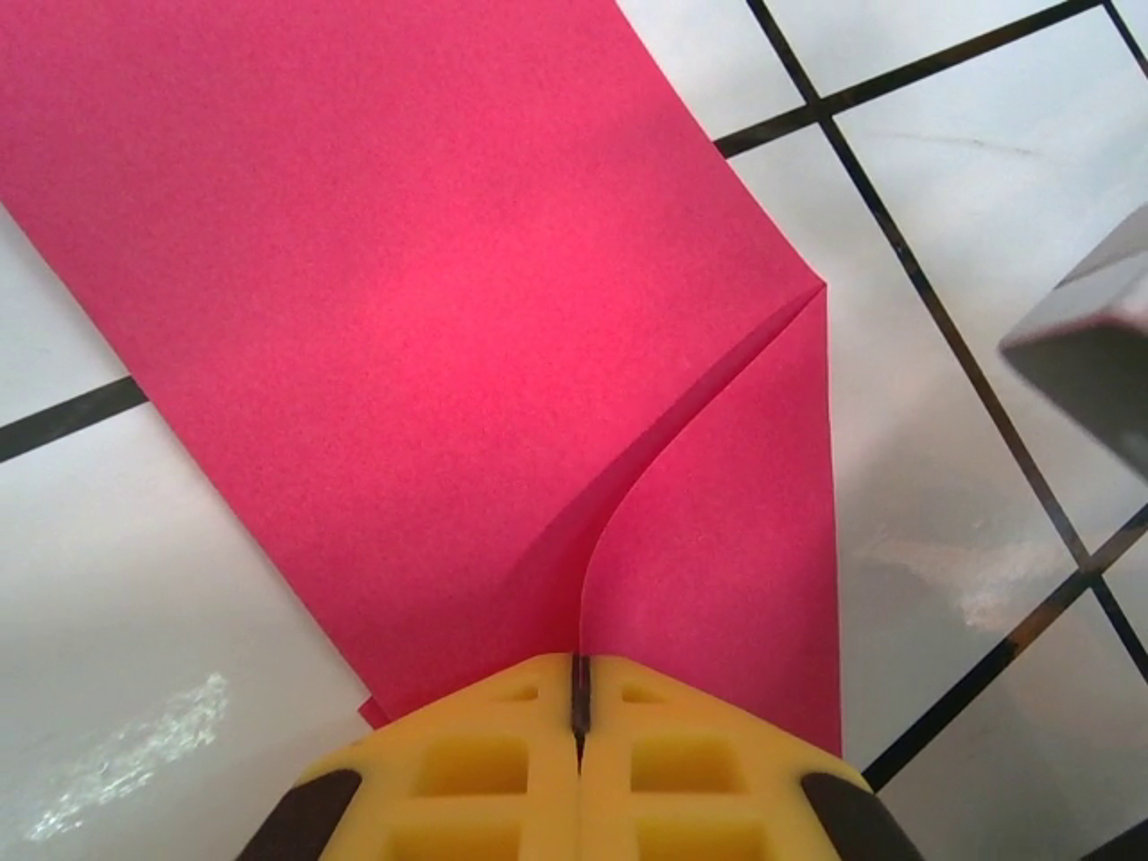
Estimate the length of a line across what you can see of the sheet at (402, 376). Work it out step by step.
Real size: about 10.4 cm
Endpoints: (135, 376), (827, 376)
Size in pixels = 827 - 135 = 692 px
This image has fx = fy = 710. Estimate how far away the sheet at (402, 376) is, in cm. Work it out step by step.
Distance = focal length * real size / size in pixels = 710 * 10.4 / 692 = 10.7 cm
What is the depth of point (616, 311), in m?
0.111
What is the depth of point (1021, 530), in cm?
12.8
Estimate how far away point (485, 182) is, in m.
0.109
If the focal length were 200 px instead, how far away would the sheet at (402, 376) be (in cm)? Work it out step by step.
Distance = focal length * real size / size in pixels = 200 * 10.4 / 692 = 3.0 cm
